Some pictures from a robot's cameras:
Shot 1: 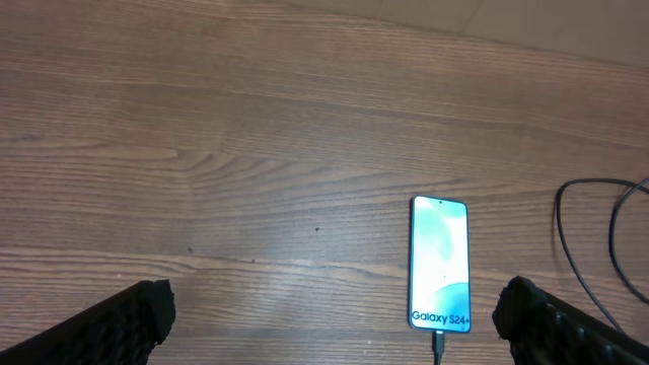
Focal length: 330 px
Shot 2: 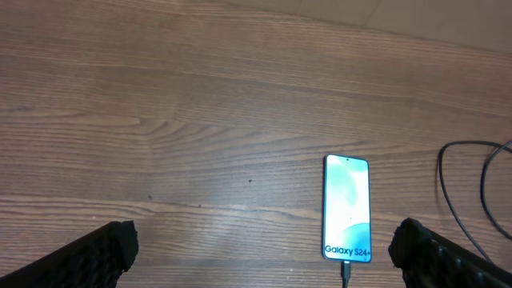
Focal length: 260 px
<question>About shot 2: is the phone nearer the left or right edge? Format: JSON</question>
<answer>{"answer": "right"}</answer>
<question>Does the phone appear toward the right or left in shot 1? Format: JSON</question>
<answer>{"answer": "right"}</answer>
